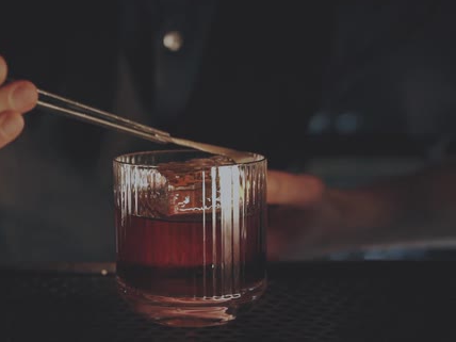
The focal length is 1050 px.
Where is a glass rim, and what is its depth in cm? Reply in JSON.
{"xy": [168, 151], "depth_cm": 59.9}
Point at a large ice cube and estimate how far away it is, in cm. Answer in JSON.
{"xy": [186, 186], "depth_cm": 54.9}
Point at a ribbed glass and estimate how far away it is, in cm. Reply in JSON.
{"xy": [190, 233], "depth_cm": 55.3}
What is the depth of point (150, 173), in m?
0.556
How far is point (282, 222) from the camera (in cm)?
72.2
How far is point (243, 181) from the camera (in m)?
0.558
